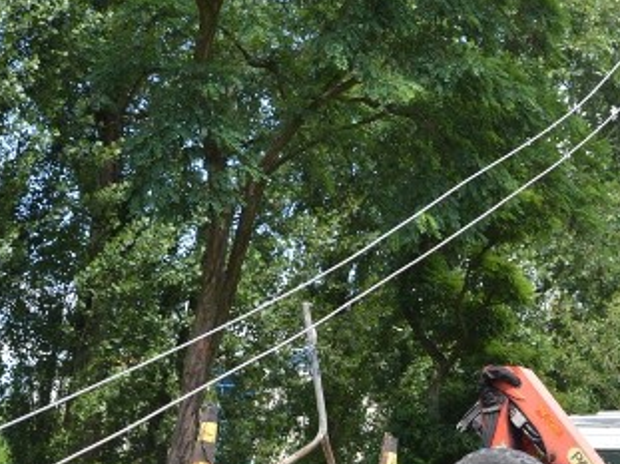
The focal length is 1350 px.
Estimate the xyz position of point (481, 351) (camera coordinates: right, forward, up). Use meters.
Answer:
(2.42, 18.94, -1.68)

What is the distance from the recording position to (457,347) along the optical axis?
19255 millimetres

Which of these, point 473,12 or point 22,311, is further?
point 22,311

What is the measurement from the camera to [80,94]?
710 inches

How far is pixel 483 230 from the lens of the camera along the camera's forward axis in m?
17.3

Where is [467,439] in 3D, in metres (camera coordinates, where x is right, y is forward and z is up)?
(2.16, 18.36, -2.84)

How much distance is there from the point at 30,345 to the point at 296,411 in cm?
464

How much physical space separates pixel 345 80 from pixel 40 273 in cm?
590

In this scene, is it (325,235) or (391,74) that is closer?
(391,74)

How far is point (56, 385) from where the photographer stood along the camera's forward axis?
19147 millimetres

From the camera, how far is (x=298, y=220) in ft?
67.1

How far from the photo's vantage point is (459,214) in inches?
605

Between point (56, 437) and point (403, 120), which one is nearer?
point (403, 120)

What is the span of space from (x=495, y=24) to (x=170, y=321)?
6.93 metres

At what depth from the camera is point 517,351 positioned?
740 inches

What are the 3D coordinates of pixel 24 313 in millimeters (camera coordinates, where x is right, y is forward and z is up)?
(-3894, 19005, -1141)

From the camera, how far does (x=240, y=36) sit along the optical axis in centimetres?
1648

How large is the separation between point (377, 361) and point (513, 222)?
4552 mm

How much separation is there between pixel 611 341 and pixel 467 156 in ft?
17.1

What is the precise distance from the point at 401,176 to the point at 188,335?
16.0 ft

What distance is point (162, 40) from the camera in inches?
620
